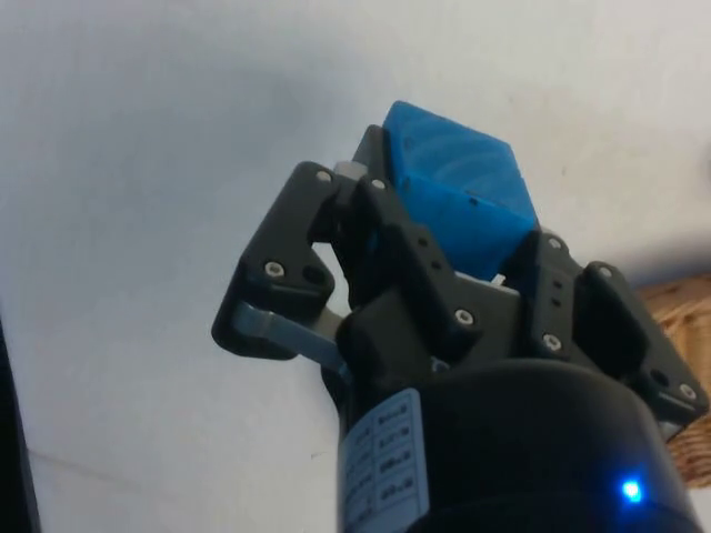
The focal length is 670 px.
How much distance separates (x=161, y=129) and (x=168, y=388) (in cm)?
21.5

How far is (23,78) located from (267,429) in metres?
0.309

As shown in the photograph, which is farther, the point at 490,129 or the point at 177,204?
the point at 177,204

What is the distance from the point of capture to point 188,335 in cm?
46.7

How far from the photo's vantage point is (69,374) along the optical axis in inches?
19.22

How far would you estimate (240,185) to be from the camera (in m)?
0.388

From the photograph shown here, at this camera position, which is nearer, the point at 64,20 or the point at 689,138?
the point at 64,20

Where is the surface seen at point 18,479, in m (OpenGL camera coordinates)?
(-0.281, -0.167, -0.565)

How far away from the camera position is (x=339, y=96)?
0.353 metres

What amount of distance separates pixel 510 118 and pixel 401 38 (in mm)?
75

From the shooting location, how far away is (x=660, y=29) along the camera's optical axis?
33.4 cm

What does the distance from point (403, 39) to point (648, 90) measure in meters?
0.132

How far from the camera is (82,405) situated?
0.512 m

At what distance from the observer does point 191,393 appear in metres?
0.507

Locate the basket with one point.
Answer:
(688, 317)

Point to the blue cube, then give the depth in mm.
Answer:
(458,200), 196 mm

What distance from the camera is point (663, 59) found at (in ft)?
1.130

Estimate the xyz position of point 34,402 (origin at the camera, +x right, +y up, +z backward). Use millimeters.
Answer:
(-240, -92, -507)

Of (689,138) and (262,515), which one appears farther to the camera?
(262,515)
